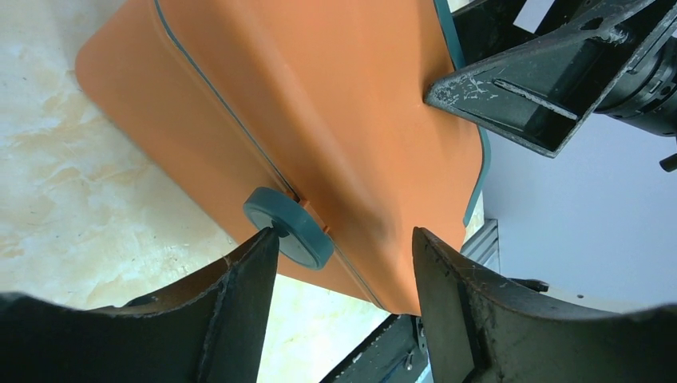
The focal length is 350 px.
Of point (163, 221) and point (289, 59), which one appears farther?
point (163, 221)

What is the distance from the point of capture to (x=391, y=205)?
0.158 m

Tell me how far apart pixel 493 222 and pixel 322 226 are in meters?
0.727

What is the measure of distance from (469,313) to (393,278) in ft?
0.299

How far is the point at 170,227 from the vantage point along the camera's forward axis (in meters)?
0.233

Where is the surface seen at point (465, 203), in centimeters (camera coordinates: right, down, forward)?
(8.1, 0.8, 23.1)

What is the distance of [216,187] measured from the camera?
0.645ft

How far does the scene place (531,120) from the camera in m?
0.191

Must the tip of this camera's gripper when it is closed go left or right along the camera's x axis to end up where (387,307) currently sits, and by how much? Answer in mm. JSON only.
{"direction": "right", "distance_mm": 24}

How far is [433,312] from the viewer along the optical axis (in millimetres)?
111

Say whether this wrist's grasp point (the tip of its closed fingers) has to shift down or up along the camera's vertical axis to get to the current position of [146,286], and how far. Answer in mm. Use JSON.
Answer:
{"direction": "down", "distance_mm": 42}

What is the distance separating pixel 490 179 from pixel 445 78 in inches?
26.28

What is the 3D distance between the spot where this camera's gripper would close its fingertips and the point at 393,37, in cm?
9.2

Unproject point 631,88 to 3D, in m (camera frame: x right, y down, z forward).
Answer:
(0.178, -0.064, 0.211)

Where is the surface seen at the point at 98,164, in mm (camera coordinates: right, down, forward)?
(-144, -16, 200)

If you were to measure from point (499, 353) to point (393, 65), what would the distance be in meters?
0.127

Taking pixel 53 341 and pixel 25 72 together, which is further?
pixel 25 72

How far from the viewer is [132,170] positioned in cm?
21.4

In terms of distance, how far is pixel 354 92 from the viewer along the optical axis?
0.134 metres

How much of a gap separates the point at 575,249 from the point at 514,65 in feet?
2.262

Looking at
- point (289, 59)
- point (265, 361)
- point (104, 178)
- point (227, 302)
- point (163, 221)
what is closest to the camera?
point (227, 302)

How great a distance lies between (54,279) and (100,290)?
2.4cm

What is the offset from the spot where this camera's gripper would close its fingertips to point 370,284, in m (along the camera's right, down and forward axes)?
(0.014, 0.029, 0.029)

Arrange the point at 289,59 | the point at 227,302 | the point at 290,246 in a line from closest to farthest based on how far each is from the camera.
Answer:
the point at 227,302, the point at 289,59, the point at 290,246

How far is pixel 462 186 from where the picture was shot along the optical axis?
0.741 feet

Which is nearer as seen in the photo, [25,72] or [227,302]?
[227,302]

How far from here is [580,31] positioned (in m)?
0.159
